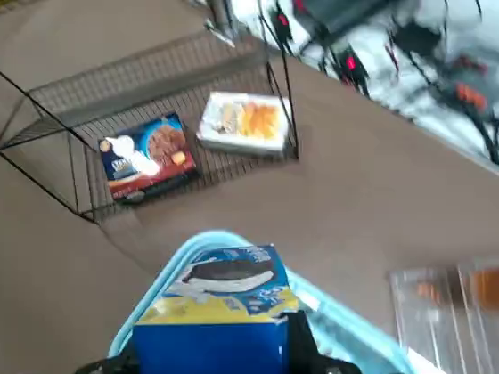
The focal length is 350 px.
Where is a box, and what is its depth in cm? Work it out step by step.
Pixel: (148, 159)
Opposite edges: (106, 175), (187, 145)
Apparent size = sqrt((187 - 106)**2 + (175 - 145)**2) = 86 px
Real size ~ 15.3 cm
Depth = focal length * real size / apparent size = 350 * 15.3 / 86 = 62.3 cm
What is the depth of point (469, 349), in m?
0.507
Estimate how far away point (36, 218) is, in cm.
67.2
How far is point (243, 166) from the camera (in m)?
0.638
